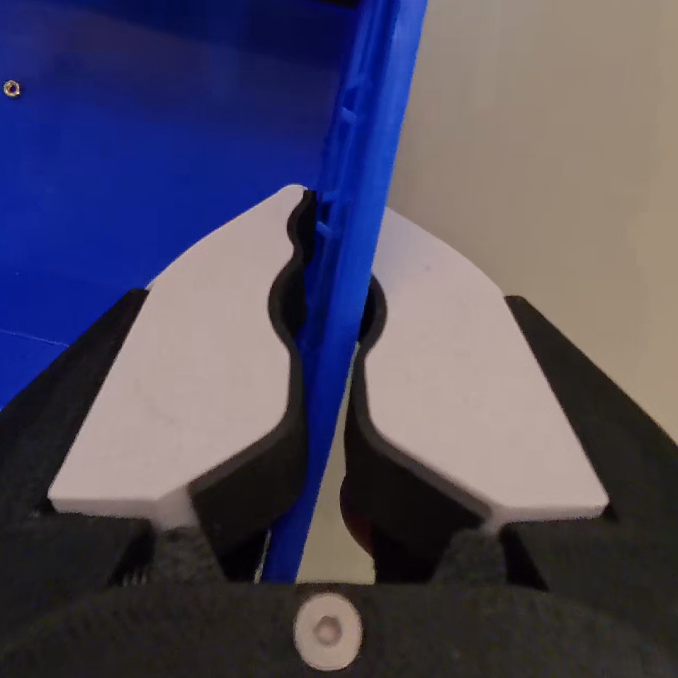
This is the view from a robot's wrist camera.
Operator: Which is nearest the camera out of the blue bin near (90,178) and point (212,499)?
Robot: point (212,499)
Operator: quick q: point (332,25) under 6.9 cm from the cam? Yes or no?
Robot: No
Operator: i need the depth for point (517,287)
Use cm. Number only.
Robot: 19.1
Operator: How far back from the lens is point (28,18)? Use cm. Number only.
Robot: 16.7
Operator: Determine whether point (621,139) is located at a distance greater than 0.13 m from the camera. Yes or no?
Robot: Yes
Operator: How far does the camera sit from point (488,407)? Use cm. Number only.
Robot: 7.9
